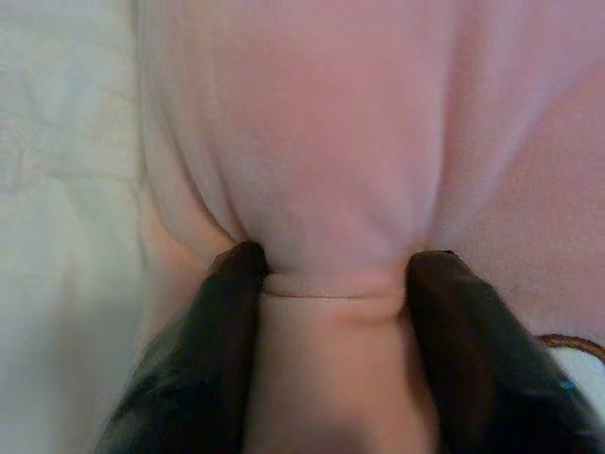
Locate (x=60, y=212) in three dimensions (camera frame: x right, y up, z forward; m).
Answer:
(-0.071, 0.005, 0.112)

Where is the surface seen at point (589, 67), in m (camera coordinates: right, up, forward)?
(0.058, 0.033, 0.078)

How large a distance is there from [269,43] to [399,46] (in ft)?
0.08

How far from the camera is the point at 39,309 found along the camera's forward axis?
0.11m

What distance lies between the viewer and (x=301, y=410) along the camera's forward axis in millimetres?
73

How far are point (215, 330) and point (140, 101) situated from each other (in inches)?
3.23

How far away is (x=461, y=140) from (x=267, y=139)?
41 mm

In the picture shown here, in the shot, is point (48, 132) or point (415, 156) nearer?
point (415, 156)

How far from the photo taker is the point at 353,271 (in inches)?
3.20

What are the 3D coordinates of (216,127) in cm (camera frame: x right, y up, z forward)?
(-1.8, 2.1, 8.1)

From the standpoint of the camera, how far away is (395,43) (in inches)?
2.84

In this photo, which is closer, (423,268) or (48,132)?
(423,268)

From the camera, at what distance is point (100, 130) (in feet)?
0.38

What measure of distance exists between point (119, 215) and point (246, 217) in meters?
0.04

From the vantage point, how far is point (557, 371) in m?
0.06

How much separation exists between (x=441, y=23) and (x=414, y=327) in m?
0.06

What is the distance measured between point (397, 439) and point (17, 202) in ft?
0.38

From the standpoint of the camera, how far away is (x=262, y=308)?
0.08 m

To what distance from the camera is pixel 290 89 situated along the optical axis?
70mm

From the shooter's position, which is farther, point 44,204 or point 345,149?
point 44,204

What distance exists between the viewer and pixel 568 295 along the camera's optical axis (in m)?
0.09
